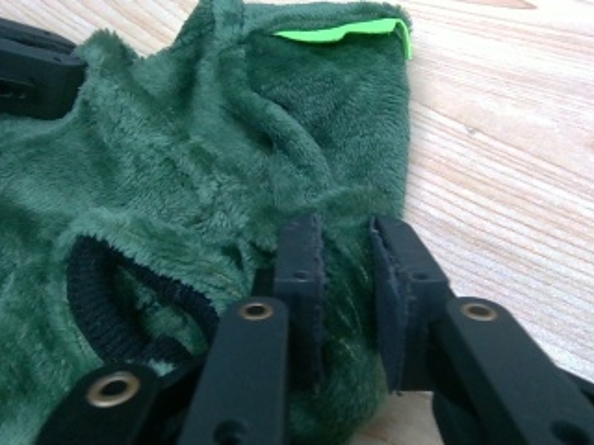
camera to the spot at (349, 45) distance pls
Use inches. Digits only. 5
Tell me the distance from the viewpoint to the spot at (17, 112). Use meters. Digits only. 0.14
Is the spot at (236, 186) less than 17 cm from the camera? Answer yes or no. Yes.
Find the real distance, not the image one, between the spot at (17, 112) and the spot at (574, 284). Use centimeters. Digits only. 18
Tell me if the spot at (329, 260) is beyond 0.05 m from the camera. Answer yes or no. Yes.
